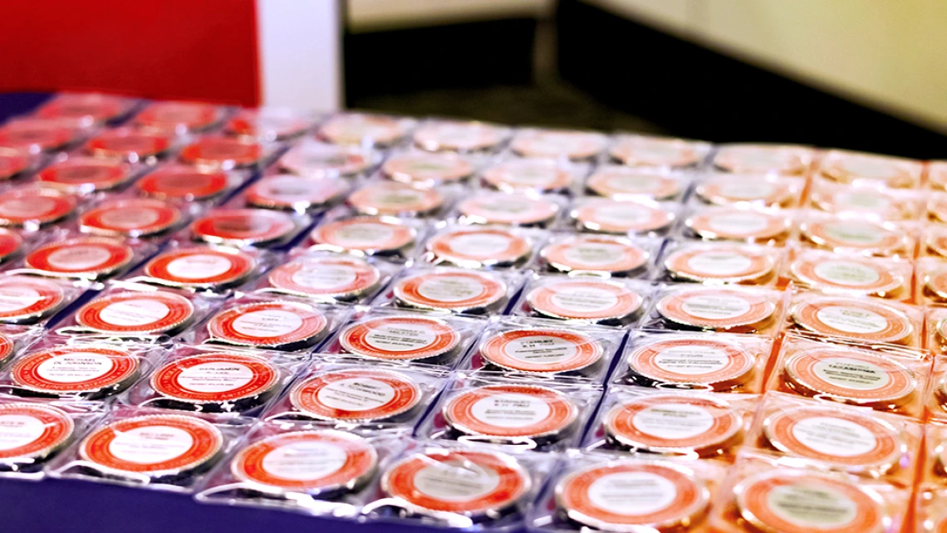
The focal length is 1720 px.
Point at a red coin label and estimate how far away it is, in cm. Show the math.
Pixel: (444, 476)
Edges: (381, 480), (532, 484)
Span in the image = √((532 − 381)² + (484 − 480)²) = 151 px
Actual span ≈ 4.5 cm
Depth = focal length × actual span / span in the image = 1720 × 4.5 / 151 = 51.3 cm
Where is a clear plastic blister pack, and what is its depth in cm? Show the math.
Pixel: (300, 470)
Edges: (198, 486), (403, 447)
Span in the image = √((403 − 198)² + (486 − 447)²) = 209 px
Actual span ≈ 6.3 cm
Depth = focal length × actual span / span in the image = 1720 × 6.3 / 209 = 51.8 cm
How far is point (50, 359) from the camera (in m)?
0.589
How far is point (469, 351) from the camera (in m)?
0.596
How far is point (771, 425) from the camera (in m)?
0.540
